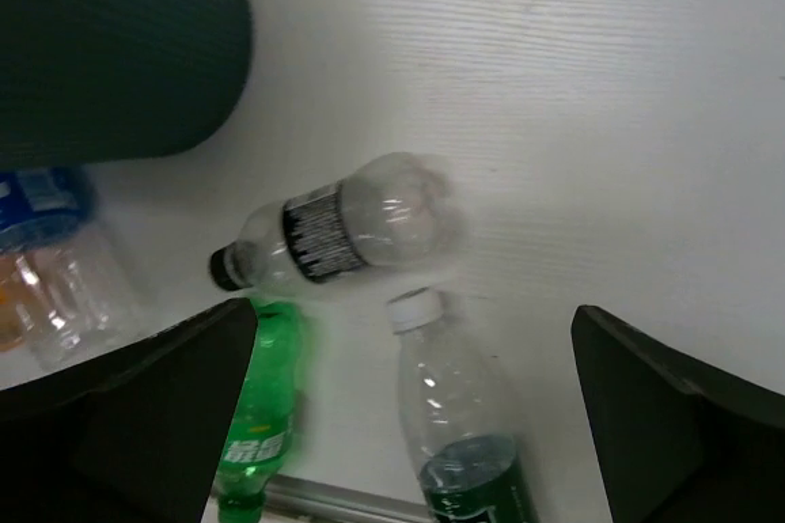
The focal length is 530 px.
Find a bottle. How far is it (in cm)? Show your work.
Position in the image: (457, 406)
Endpoints: (408, 450), (511, 426)
Size in pixels = √((511 - 408)² + (450 - 426)²) = 106 px
Physical size ≈ 7.4 cm
Distance = focal length × physical size / size in pixels = 530 × 7.4 / 106 = 37.0 cm
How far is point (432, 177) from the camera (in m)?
0.338
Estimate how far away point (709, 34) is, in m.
0.290
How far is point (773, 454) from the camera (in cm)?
6.2
